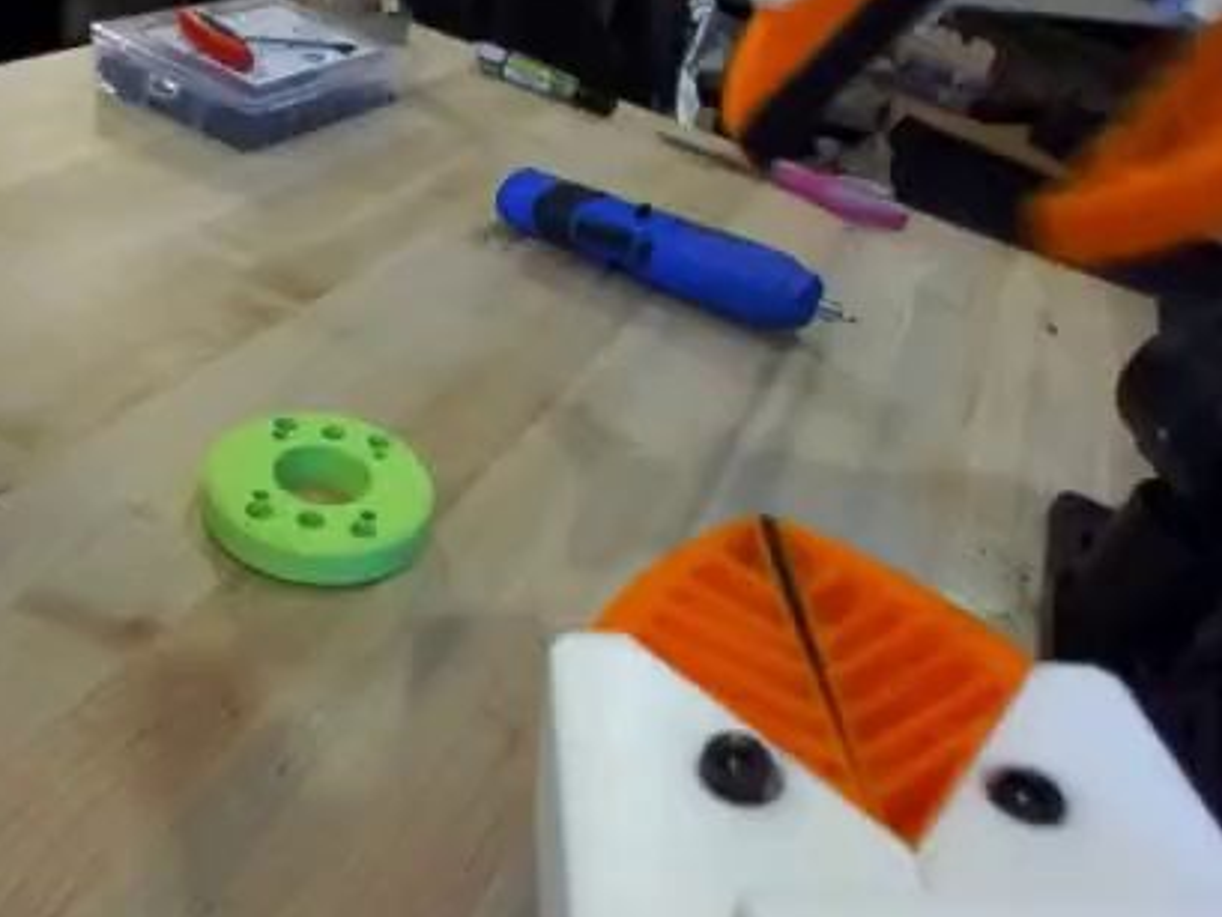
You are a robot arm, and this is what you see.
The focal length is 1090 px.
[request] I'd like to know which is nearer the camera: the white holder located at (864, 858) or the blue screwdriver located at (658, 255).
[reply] the white holder
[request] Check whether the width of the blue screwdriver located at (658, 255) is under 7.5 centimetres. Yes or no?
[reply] yes
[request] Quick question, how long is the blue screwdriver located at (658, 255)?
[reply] 20.9 centimetres
